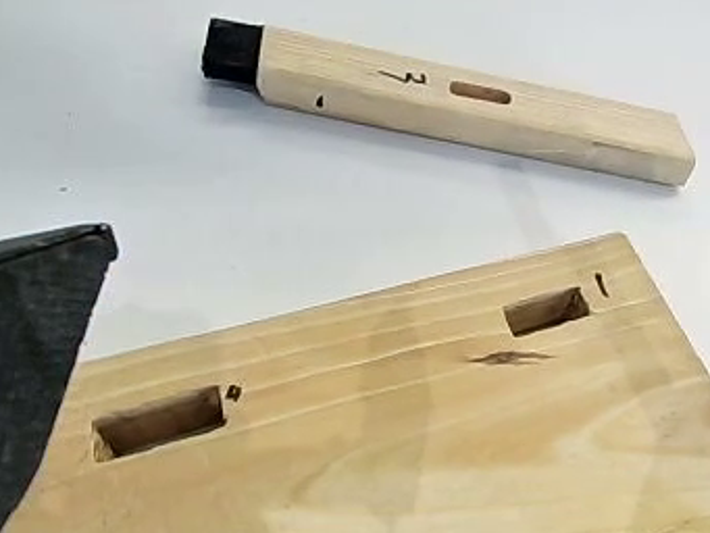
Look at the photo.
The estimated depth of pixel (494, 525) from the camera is 7.9 in.
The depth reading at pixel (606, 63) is 14.0 in.
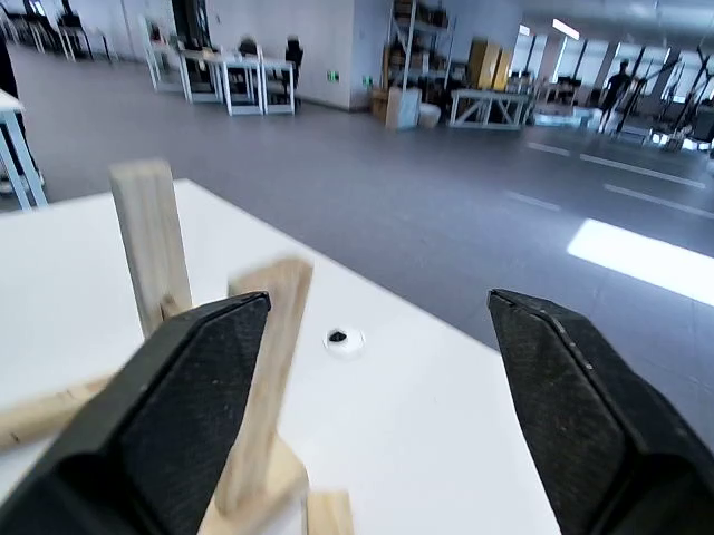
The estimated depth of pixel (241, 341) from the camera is 3.3 in.
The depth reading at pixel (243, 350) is 3.3 in.
